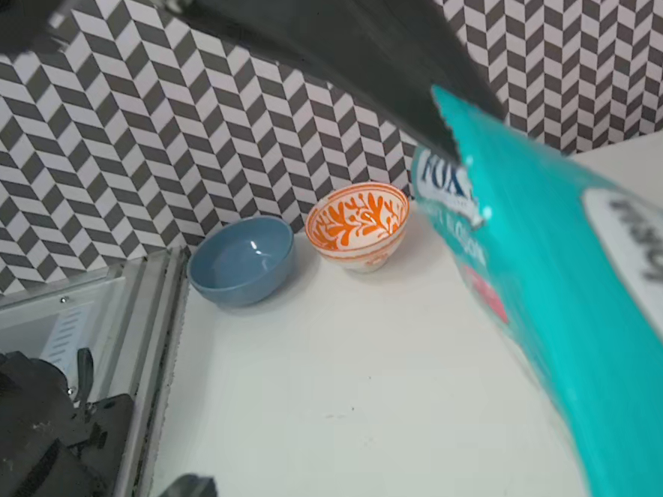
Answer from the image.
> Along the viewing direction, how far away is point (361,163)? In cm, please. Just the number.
65.5
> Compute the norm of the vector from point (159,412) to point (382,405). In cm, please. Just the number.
20.0
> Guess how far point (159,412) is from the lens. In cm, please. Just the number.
47.8
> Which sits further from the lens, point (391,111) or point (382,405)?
point (382,405)
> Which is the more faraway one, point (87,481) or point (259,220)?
point (259,220)
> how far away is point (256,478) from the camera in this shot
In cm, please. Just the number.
40.8
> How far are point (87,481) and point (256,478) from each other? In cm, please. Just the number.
13.4
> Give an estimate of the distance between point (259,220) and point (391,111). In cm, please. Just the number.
55.1
